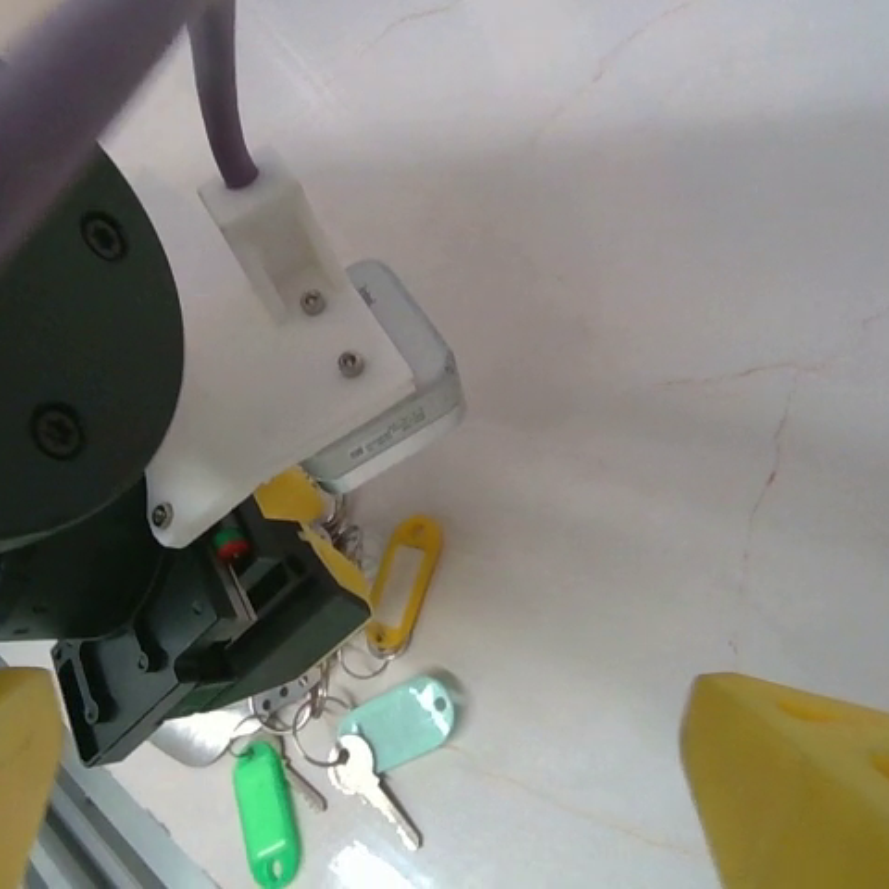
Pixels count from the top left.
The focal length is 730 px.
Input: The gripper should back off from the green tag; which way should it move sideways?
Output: right
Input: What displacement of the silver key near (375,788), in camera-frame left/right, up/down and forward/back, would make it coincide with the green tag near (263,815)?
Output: left: 0.038 m, then down: 0.018 m, then forward: 0.018 m
